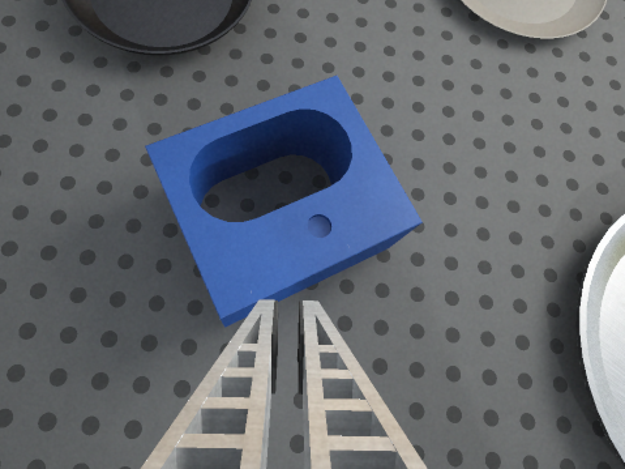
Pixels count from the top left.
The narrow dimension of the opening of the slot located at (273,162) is 0.049 m.
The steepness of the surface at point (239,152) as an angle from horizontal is 90 deg.
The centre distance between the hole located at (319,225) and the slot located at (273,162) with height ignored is 0.042 m.
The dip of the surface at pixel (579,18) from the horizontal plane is 21 deg.
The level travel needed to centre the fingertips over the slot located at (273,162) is 0.092 m.
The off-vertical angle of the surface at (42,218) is 90 deg.
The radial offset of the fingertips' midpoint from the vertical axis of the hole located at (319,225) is 0.063 m.
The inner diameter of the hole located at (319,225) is 0.013 m.
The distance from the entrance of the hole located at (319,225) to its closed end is 0.003 m.
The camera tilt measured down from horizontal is 72 deg.
